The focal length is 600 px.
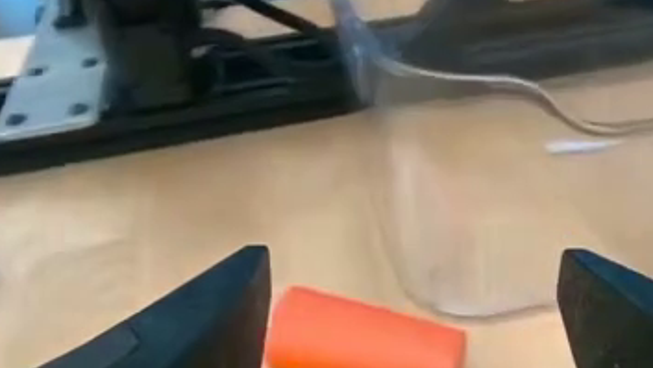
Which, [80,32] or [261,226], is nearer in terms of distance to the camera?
[261,226]

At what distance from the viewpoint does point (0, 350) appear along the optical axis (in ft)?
0.760

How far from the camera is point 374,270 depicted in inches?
9.51

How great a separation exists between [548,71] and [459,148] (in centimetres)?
9.2

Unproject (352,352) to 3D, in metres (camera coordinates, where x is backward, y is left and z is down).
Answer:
(-0.186, -0.008, 0.052)

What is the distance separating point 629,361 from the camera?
80 millimetres

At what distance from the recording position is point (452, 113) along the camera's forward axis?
32.3 centimetres

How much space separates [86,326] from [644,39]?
344 mm

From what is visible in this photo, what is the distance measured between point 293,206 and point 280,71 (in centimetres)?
9.2

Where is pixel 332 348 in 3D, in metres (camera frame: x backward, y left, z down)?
(-0.188, -0.002, 0.051)

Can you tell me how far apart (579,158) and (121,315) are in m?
0.217

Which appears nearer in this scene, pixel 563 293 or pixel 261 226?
pixel 563 293

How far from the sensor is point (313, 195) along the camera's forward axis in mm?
283

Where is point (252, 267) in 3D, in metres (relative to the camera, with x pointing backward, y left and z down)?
(-0.097, 0.012, 0.013)

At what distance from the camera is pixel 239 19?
1.333 feet

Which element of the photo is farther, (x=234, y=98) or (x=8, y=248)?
(x=234, y=98)

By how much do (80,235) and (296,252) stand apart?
10.2 cm

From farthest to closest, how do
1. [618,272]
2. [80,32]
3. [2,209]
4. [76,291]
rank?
1. [80,32]
2. [2,209]
3. [76,291]
4. [618,272]

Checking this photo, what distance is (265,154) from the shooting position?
31.3 centimetres

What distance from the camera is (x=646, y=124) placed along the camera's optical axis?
0.284 metres

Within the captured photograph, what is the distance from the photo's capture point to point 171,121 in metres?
0.318

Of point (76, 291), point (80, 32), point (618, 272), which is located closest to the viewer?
point (618, 272)

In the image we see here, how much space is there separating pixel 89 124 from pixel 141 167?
3.3cm
